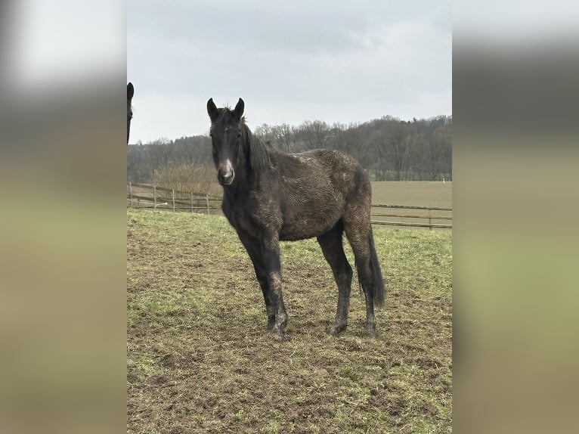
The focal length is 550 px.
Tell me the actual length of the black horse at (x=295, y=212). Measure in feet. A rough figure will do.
7
